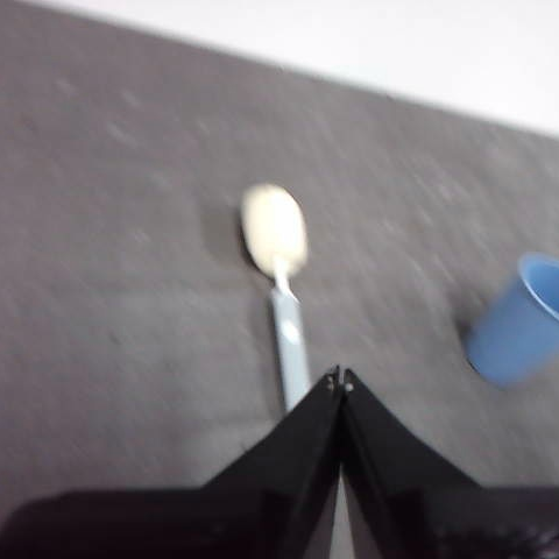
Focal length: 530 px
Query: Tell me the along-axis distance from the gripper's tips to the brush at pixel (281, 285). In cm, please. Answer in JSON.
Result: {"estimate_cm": 30.3}
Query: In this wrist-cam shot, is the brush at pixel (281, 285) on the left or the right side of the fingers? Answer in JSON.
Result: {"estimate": "left"}
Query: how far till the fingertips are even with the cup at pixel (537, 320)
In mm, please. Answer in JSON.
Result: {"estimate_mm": 282}
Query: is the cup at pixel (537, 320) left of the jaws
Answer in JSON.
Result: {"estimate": false}
